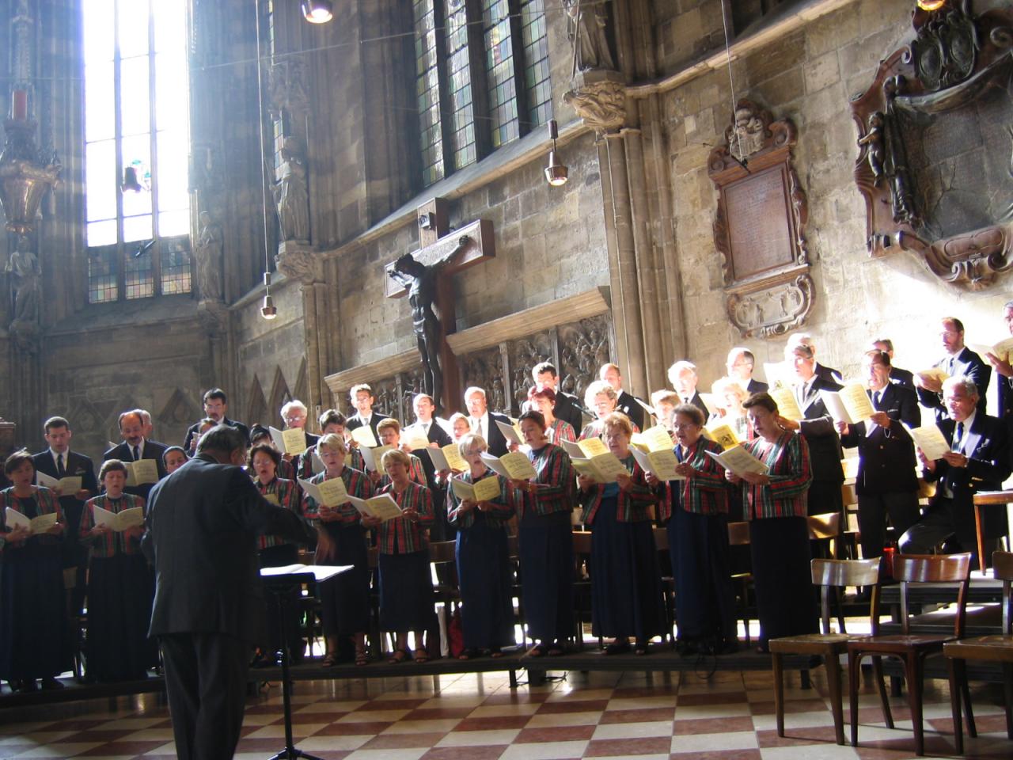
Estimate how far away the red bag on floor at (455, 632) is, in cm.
748.4
